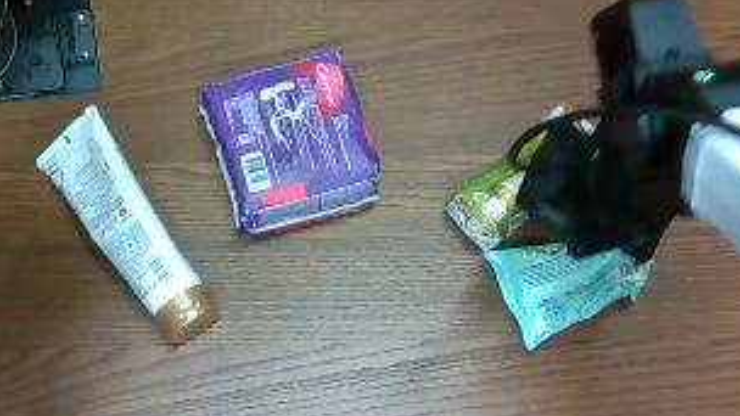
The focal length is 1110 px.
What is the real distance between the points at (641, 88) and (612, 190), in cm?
10.2
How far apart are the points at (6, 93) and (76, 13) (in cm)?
6.3
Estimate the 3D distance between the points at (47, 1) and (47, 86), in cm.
4.5
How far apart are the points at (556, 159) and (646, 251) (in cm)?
8.8
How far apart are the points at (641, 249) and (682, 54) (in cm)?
15.6
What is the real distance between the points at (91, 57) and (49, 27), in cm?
3.3
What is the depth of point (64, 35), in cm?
61.4
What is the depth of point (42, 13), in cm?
59.3
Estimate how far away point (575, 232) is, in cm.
77.3
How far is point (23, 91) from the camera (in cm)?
59.1
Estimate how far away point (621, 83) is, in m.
0.698
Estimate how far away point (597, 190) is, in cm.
73.4
